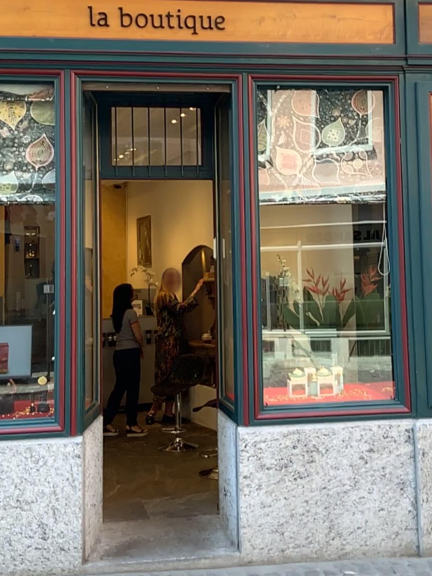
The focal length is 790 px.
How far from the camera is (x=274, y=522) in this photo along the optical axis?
4689 millimetres

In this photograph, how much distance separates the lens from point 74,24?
4.56 meters

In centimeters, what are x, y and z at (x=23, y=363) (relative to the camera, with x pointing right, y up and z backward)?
(-116, -45, -494)

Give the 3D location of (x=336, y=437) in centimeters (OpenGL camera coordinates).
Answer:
(71, -87, -468)

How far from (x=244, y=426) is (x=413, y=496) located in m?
1.08

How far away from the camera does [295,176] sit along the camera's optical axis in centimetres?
486

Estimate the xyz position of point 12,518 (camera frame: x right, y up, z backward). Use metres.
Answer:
(-1.11, -1.25, -4.53)

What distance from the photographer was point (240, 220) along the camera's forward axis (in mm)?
4691

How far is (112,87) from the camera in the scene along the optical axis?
15.3 feet

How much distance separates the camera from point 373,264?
494cm

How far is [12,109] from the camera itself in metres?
4.70

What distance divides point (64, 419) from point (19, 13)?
7.66ft

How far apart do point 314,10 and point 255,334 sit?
2.01 metres

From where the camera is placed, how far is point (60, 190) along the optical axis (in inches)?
180

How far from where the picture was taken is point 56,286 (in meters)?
4.58

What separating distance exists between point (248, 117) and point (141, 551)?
8.59 ft
